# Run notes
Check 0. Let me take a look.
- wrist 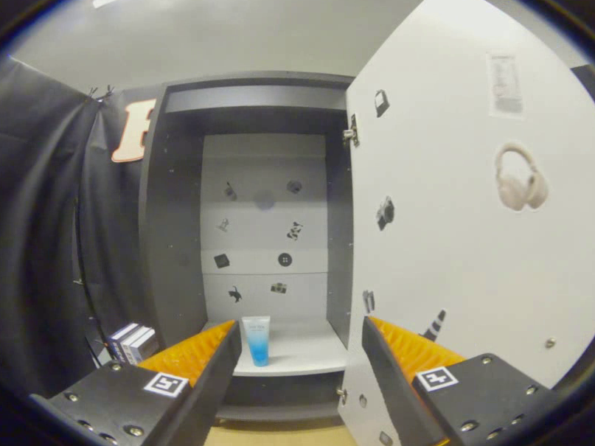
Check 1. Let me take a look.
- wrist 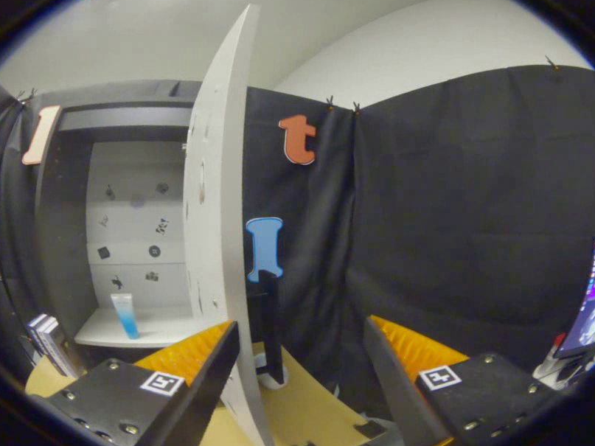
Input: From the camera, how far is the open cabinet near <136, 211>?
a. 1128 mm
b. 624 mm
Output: b
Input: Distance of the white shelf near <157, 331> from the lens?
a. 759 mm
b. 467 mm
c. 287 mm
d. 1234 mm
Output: b
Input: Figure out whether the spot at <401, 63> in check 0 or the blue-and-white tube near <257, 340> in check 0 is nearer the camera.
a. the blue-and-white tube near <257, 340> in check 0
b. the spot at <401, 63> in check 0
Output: b
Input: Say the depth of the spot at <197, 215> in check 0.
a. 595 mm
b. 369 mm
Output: a
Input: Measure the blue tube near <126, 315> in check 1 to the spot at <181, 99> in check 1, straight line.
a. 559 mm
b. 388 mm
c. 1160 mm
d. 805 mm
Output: a
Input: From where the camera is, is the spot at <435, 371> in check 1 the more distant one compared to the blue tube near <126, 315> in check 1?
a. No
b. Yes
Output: a
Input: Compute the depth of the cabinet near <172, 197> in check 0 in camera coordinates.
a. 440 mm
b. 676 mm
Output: a
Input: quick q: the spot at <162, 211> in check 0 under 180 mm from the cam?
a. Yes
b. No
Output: b
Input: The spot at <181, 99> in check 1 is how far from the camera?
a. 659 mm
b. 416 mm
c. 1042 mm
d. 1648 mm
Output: b
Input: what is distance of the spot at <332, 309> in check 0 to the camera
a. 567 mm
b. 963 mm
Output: a
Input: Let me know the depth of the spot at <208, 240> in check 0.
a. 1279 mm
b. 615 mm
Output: b
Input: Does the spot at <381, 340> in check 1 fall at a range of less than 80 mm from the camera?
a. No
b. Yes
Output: a
